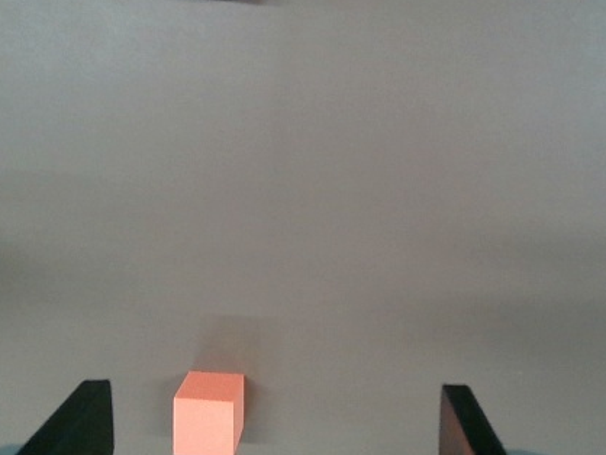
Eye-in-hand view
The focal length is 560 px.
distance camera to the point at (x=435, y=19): 52.5 centimetres
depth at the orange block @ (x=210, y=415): 56.6 centimetres
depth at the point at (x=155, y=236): 58.9 centimetres
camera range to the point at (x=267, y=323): 60.3 centimetres
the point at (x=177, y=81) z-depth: 55.2 centimetres
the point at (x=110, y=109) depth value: 56.2 centimetres
